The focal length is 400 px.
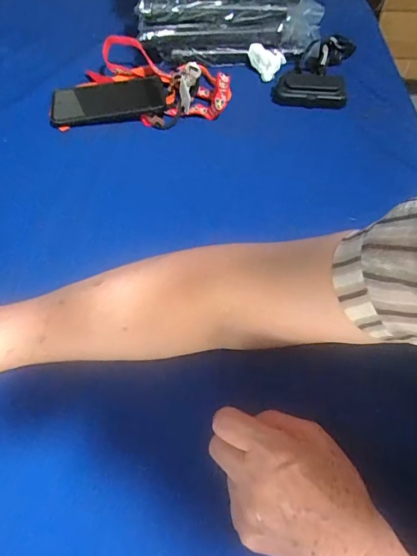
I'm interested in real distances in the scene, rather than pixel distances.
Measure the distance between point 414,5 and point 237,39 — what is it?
2069 millimetres

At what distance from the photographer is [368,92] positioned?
0.686 meters

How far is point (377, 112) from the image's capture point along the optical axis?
0.677 metres

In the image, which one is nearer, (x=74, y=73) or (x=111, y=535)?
(x=111, y=535)

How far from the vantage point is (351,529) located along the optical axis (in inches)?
10.24

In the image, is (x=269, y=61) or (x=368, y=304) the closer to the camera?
(x=368, y=304)

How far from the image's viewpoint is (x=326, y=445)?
0.964 feet

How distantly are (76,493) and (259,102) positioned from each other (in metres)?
0.589

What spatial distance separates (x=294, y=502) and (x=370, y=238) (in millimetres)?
182

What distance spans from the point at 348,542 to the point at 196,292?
20.3cm

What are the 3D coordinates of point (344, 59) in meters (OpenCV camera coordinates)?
(0.245, -0.394, 0.722)

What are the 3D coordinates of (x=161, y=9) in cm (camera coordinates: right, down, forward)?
(-7.8, -44.3, 66.2)

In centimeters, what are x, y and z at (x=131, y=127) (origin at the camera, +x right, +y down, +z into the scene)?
(-11.6, -22.7, 60.2)

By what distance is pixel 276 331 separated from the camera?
1.083 ft

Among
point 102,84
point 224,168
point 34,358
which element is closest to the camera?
point 34,358

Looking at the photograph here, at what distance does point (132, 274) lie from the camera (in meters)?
0.351

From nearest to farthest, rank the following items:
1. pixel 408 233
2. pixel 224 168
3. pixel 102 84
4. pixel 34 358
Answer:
pixel 408 233 → pixel 34 358 → pixel 102 84 → pixel 224 168

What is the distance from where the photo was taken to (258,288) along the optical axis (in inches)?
12.71

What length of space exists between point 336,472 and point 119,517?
167mm

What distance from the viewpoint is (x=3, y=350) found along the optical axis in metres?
0.343

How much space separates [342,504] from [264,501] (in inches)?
2.02

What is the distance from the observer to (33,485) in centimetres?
31.3

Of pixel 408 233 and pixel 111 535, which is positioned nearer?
pixel 408 233
